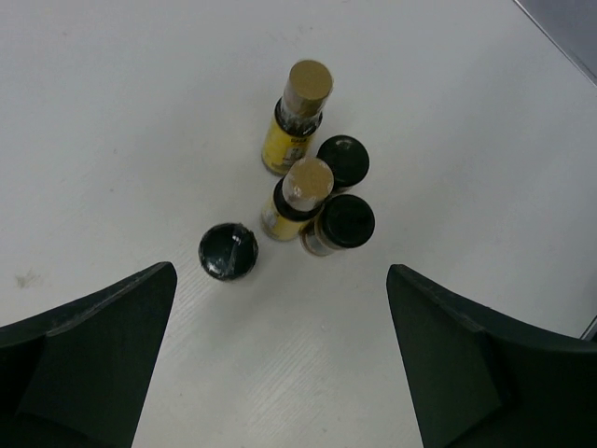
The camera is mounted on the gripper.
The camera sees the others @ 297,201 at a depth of 22.3 centimeters.
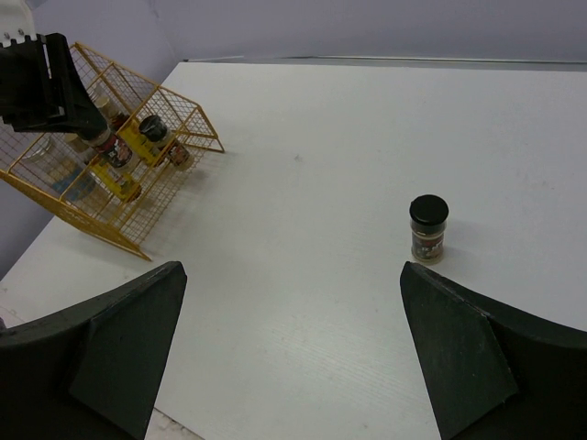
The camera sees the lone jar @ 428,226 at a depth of 38.9 centimeters.
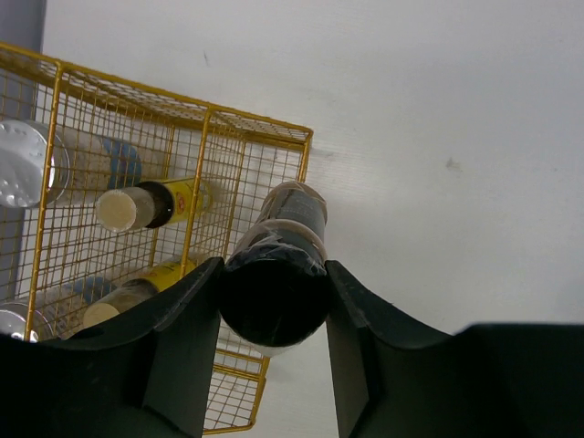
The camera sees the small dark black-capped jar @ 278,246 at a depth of 13.0 centimeters.
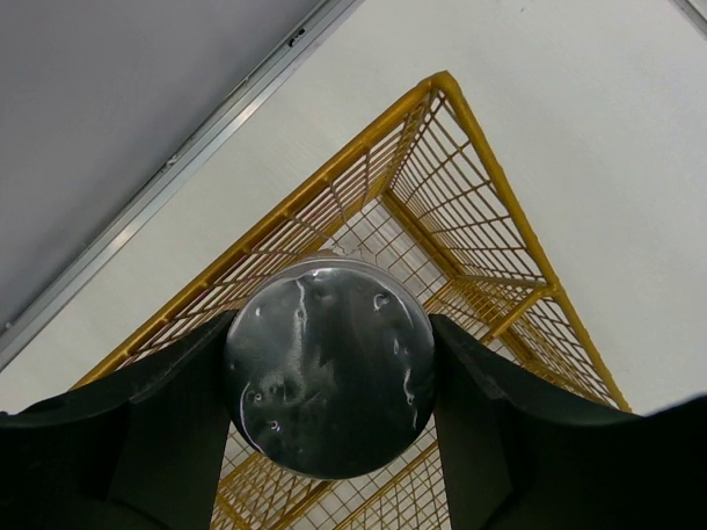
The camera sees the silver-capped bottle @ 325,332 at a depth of 11.3 centimeters.
